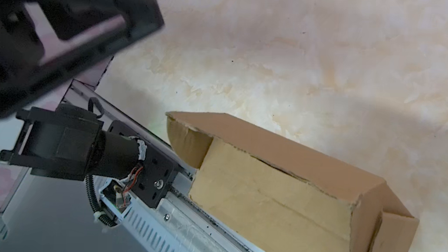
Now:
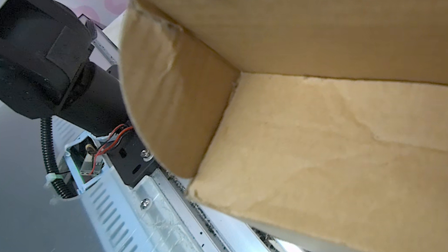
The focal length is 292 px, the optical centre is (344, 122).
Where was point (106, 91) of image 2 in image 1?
[117, 147]
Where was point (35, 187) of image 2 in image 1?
[88, 224]
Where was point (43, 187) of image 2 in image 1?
[94, 222]
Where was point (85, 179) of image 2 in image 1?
[121, 210]
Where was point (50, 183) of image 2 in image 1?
[97, 218]
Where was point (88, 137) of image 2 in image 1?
[113, 181]
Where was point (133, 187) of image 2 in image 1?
[156, 208]
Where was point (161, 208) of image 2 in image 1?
[178, 218]
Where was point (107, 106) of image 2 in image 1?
[123, 156]
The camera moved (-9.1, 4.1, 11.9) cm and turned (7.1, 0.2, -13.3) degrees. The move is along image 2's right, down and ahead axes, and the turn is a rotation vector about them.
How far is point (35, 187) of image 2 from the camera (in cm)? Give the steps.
Match in image 1: (88, 224)
Lens distortion: small, but non-square pixels can throw off triangulation
Depth ≈ 35.4 cm
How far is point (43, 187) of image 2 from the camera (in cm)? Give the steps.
Match in image 1: (94, 222)
Lens distortion: small, but non-square pixels can throw off triangulation
Depth ≈ 35.0 cm
